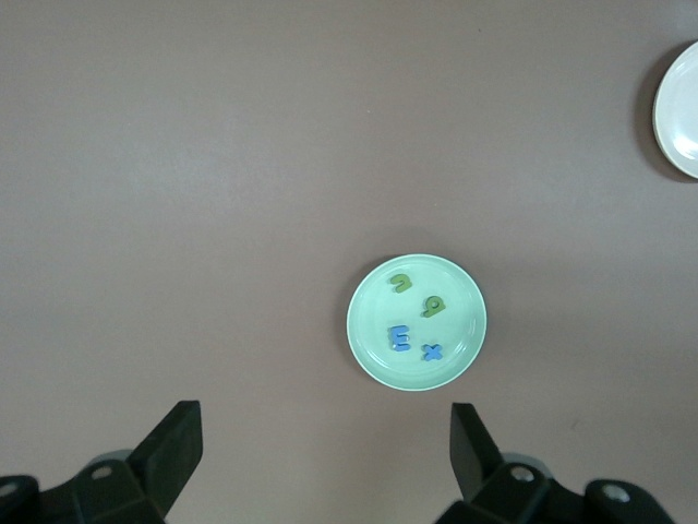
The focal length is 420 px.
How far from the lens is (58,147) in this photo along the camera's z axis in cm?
57.3

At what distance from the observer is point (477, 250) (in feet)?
2.024

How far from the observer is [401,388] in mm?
611

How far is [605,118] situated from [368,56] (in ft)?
1.149

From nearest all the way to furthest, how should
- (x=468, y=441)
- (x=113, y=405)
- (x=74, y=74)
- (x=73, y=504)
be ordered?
(x=73, y=504) < (x=468, y=441) < (x=74, y=74) < (x=113, y=405)

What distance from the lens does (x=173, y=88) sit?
57.0 cm

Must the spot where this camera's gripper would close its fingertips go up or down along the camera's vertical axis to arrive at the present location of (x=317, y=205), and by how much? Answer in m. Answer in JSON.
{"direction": "up", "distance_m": 0.148}

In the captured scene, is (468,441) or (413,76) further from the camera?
(413,76)

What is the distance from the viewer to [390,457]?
653 mm

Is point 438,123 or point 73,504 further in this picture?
point 438,123

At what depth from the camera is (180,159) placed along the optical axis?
582mm

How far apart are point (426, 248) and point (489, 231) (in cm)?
9.4

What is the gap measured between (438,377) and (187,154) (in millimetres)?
477

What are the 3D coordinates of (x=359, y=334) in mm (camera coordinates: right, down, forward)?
(10, 99, 615)

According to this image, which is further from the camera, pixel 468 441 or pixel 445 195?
pixel 445 195

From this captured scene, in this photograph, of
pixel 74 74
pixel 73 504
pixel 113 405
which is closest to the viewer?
pixel 73 504

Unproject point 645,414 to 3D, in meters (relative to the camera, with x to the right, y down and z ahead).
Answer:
(0.461, 0.233, 0.660)

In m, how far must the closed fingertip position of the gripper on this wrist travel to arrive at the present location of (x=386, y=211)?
0.466

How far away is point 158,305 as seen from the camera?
607 millimetres

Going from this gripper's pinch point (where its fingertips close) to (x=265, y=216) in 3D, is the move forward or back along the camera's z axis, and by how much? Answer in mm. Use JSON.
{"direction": "forward", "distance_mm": 433}

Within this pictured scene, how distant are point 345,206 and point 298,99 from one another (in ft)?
0.522

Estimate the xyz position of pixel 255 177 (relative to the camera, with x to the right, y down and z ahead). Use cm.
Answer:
(-13.5, -12.4, 59.0)

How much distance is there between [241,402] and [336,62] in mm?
505

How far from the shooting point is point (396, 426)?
0.646 m

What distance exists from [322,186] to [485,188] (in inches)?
9.22

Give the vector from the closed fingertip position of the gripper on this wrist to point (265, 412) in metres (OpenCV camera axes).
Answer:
(-0.121, 0.157, 0.470)

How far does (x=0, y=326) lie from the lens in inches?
23.62
